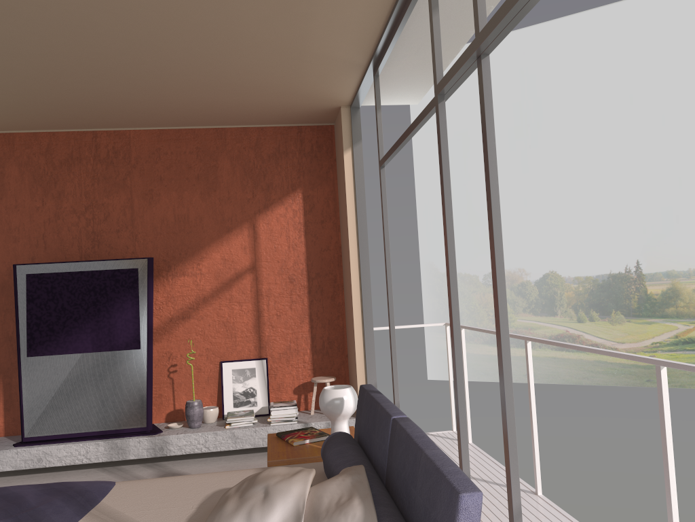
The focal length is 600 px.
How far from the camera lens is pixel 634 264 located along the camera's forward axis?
19669mm

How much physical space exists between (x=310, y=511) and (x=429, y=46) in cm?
340

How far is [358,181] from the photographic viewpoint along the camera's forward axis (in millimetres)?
5575

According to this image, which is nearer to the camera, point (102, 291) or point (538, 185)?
point (102, 291)

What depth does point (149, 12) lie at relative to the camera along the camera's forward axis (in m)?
3.56

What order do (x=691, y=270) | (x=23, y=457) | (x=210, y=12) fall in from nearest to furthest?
(x=210, y=12)
(x=23, y=457)
(x=691, y=270)

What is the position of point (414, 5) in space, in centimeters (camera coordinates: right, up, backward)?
(39, 148, -351)

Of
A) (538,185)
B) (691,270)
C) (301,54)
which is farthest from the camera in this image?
(538,185)

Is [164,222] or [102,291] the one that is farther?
[164,222]

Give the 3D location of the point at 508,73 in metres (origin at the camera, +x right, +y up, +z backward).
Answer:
(5.87, 6.81, -21.92)

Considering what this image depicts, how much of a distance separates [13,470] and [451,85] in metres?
5.16

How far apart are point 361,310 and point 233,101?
2192 millimetres

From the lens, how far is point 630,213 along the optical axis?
778 inches

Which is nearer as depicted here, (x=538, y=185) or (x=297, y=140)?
(x=297, y=140)

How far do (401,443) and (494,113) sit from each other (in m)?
21.6

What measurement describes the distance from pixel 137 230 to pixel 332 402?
339cm

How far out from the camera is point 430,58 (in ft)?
14.9

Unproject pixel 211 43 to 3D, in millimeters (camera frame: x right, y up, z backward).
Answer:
(-913, 1460, -4039)

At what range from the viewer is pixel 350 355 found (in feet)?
19.3

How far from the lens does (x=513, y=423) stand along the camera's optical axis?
2.37 m

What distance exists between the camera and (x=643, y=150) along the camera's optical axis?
19546 mm

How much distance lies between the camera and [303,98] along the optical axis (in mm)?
5336

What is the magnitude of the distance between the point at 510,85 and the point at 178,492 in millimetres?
21537
